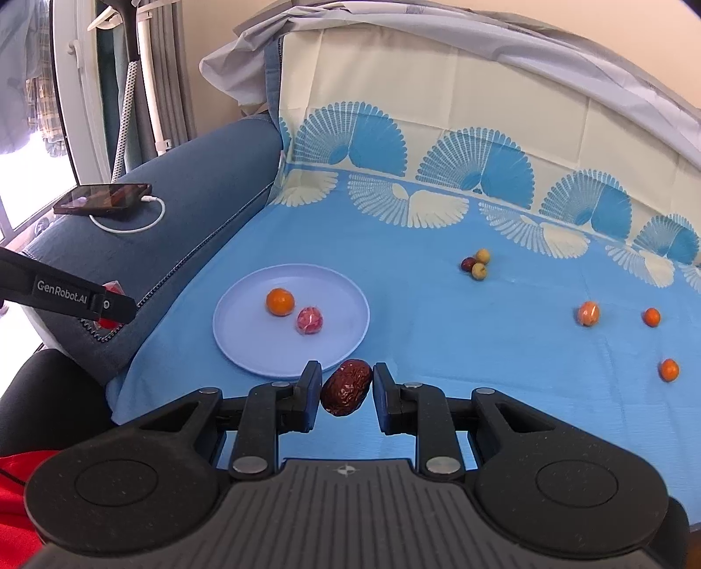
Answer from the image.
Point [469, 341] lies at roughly 41.1 cm from the camera.
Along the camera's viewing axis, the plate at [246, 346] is 39.2 cm out.
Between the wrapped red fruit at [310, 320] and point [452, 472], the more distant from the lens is the wrapped red fruit at [310, 320].
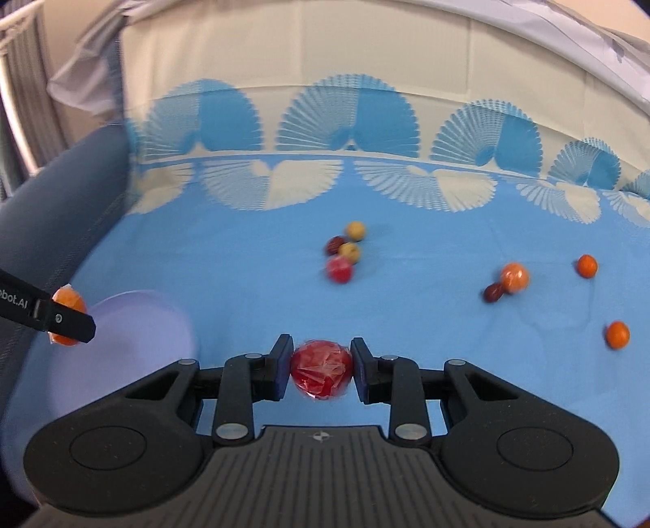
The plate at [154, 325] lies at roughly 31.4 cm from the camera.
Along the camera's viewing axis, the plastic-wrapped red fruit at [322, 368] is 12.4 cm out.
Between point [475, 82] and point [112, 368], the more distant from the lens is point [475, 82].
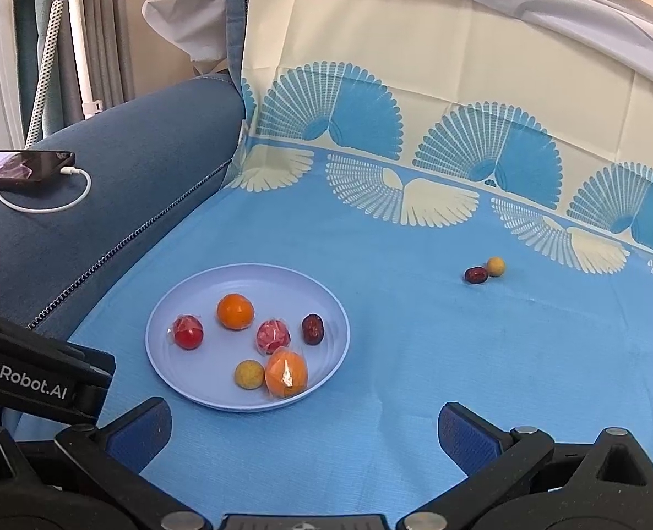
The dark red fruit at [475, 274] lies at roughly 51.0 cm from the camera.
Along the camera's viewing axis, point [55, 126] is 79.6 cm out.
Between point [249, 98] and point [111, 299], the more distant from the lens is point [249, 98].
